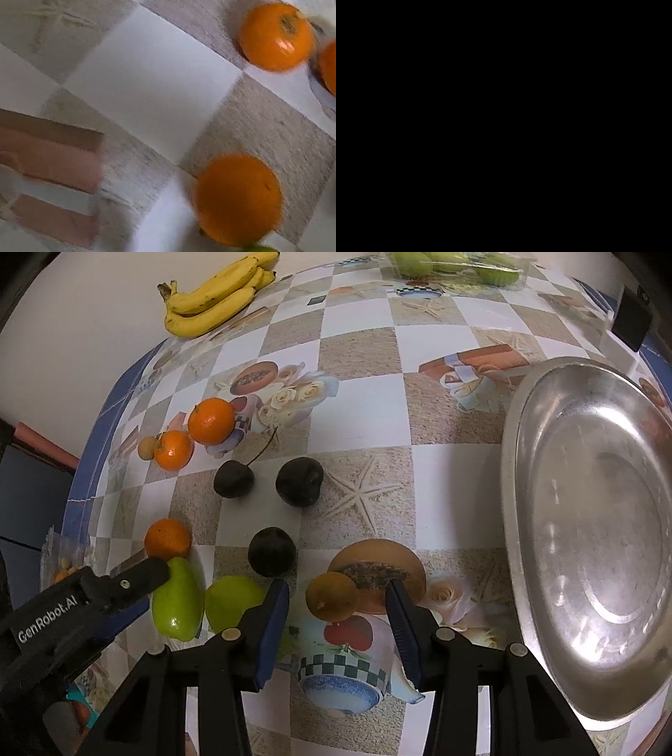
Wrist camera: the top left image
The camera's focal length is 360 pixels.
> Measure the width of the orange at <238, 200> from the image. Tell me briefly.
It measures about 3.5 centimeters.
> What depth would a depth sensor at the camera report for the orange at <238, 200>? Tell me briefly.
It's about 12.9 centimeters away.
